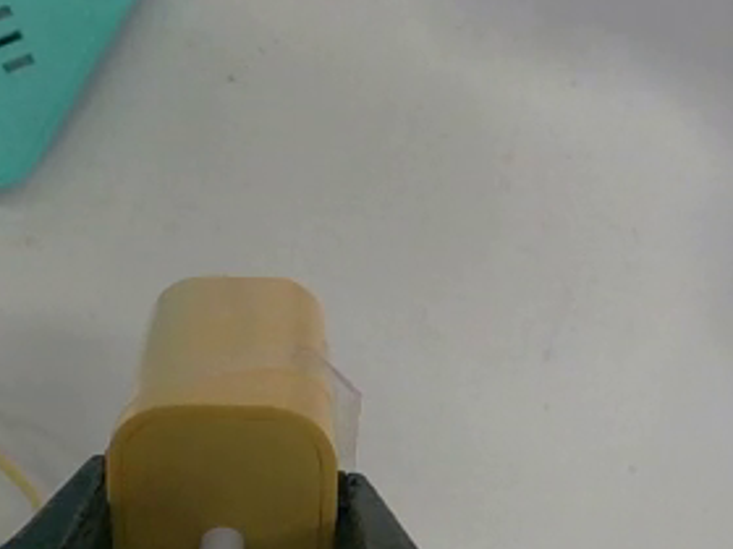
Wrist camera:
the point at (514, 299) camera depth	39.8 cm
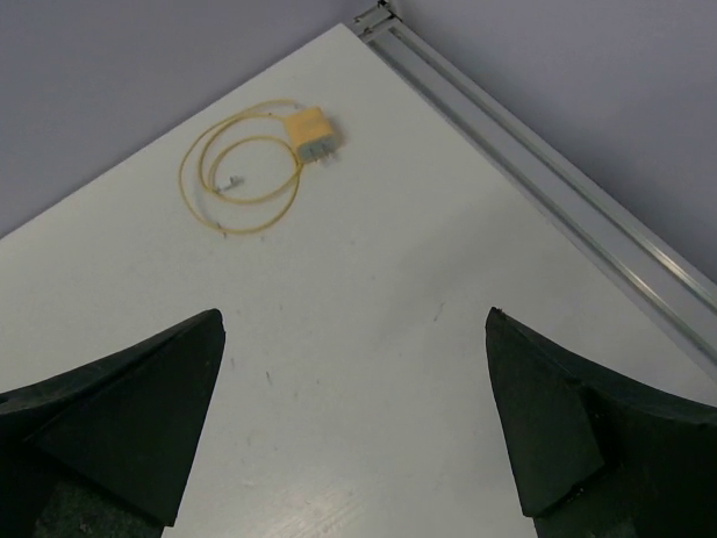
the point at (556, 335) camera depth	34.0 cm
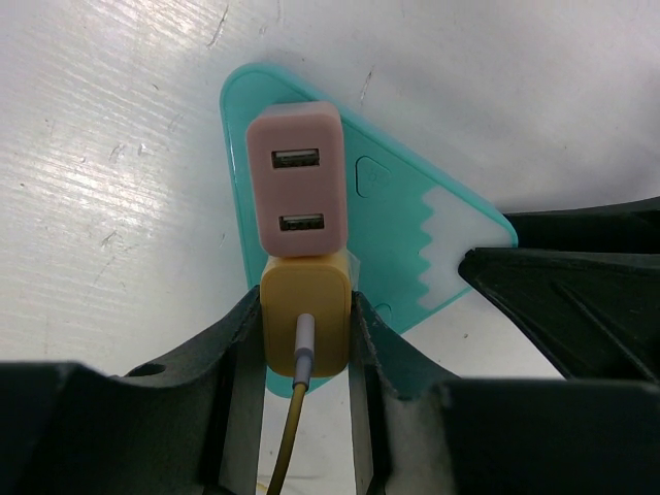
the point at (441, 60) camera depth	17.8 cm
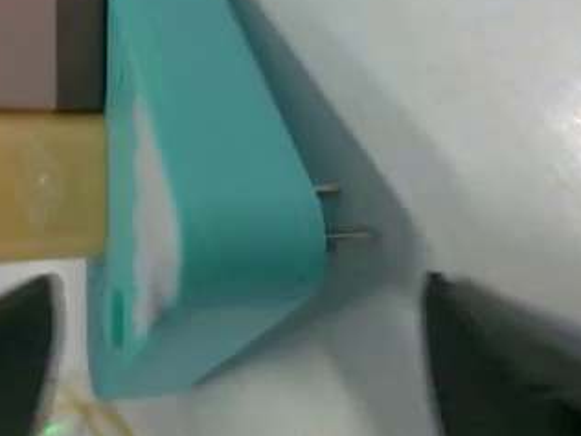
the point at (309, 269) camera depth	14.2 cm
